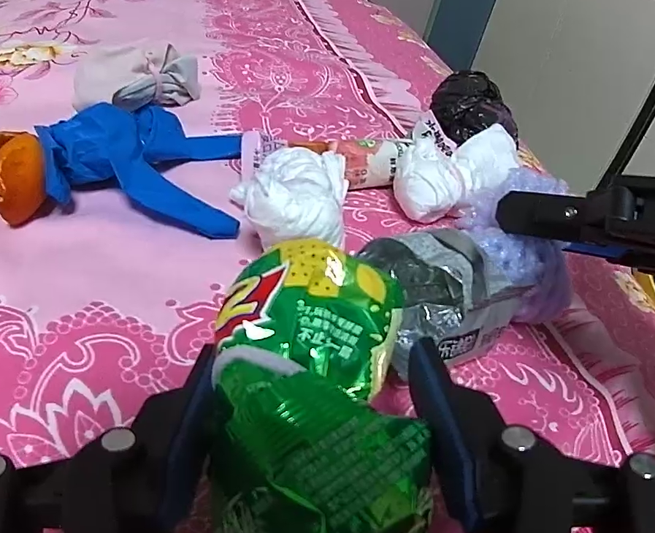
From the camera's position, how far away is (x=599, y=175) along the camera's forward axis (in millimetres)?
983

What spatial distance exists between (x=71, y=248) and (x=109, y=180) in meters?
0.055

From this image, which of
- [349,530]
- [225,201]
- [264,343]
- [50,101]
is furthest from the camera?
[50,101]

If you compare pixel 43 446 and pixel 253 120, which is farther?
pixel 253 120

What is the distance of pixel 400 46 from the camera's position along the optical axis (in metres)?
0.500

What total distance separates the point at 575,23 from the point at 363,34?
887 millimetres

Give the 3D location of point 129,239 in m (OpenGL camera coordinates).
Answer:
(-0.089, 0.011, -0.188)

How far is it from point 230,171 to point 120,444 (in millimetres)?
198

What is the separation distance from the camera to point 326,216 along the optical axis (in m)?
0.173

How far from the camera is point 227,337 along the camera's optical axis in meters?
0.109

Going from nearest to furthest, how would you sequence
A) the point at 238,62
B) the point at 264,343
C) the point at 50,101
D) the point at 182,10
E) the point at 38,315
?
the point at 264,343 → the point at 38,315 → the point at 50,101 → the point at 238,62 → the point at 182,10

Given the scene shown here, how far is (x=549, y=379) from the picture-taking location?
0.176 meters

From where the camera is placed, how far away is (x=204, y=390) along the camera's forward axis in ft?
0.308

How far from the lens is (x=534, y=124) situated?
120.4 centimetres

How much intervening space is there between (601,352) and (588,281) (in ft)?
0.224

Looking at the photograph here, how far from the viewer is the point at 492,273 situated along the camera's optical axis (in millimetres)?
155

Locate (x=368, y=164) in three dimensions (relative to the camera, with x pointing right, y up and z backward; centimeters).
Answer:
(2.3, 5.7, -24.6)

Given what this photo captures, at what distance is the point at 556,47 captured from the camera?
106.3 centimetres

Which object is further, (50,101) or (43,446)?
(50,101)

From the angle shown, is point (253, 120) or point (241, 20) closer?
point (253, 120)

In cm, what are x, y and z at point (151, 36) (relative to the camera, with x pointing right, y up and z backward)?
(-17.1, 22.2, -37.1)

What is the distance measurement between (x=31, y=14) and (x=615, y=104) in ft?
3.939

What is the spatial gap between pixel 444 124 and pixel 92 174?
242 millimetres
